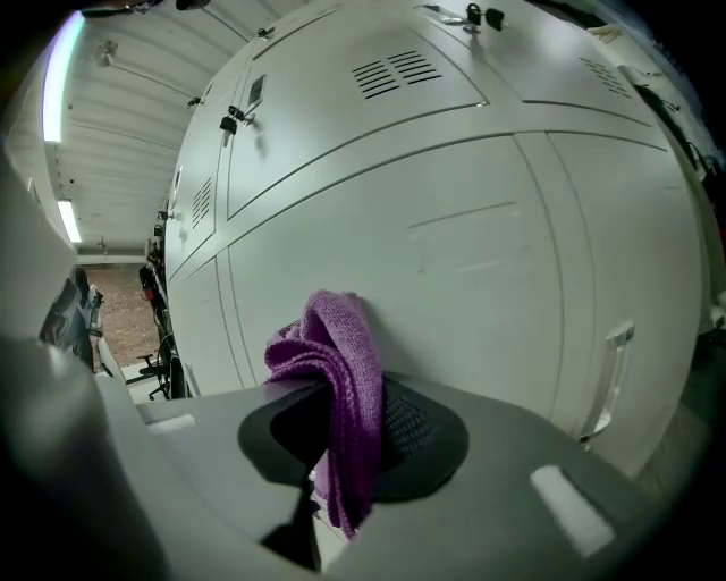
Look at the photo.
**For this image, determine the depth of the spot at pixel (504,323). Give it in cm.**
about 8.4 centimetres

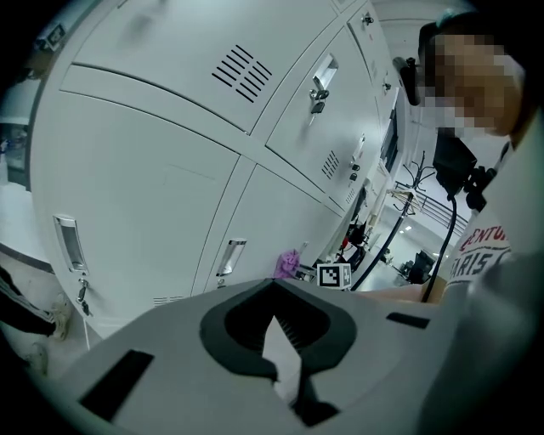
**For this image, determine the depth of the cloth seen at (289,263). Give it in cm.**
about 37.9 centimetres

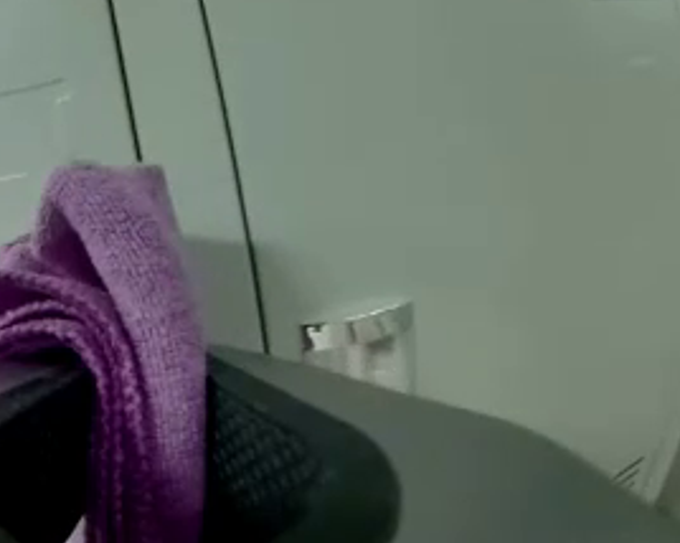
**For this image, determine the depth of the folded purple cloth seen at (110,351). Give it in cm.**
about 8.1 centimetres

